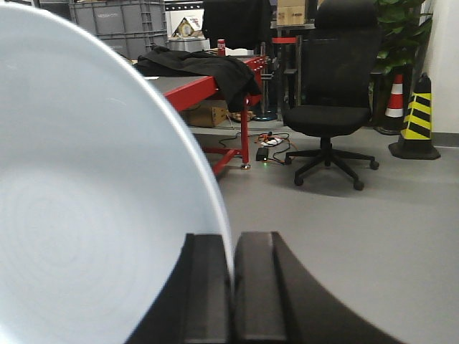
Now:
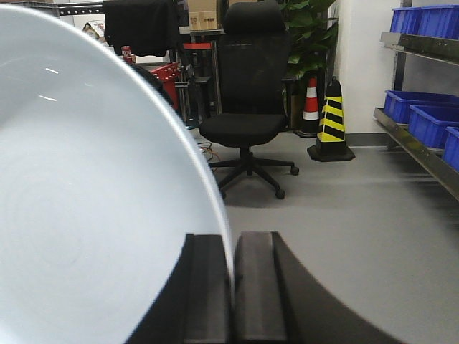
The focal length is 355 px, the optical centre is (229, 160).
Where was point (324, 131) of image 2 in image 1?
[409, 128]
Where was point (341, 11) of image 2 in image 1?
[436, 6]
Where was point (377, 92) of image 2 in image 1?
out of view
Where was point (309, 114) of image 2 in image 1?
[393, 111]
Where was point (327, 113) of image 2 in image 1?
[413, 110]
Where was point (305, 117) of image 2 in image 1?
[388, 113]
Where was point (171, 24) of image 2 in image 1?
[264, 18]
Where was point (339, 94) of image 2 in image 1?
[428, 91]
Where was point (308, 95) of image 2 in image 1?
[393, 92]
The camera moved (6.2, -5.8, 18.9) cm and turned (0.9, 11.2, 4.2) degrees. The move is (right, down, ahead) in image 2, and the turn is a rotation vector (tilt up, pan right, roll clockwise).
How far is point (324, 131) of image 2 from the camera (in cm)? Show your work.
Same point in image 1: (409, 128)
Lens distortion: small
With the camera's turn undone = (409, 128) rotated by (-0.9, -11.2, -4.2) degrees = (326, 126)
Disparity in y = 126 - 131 = -5 px, too small to triangulate
Depth: about 285.2 cm
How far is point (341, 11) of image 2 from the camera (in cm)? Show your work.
Same point in image 1: (436, 6)
Lens distortion: small
With the camera's turn undone = (436, 6) rotated by (-0.9, -11.2, -4.2) degrees = (340, 14)
Disparity in y = 14 - 11 = 3 px, too small to triangulate
Depth: about 301.0 cm
